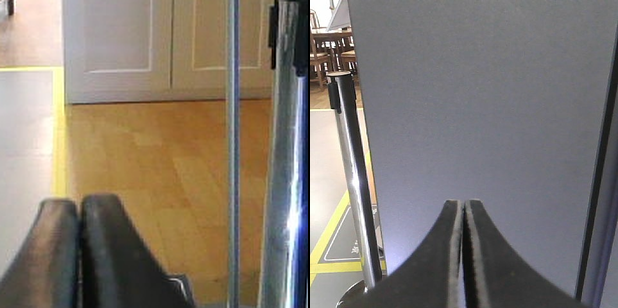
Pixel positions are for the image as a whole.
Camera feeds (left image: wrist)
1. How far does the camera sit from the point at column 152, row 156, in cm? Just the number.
274.9
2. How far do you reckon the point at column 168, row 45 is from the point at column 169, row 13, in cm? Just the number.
15.1
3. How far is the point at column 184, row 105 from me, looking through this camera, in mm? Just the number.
3245
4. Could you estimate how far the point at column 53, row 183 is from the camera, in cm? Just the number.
245.1
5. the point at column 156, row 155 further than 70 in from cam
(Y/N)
Y
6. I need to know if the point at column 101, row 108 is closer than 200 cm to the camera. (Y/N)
N
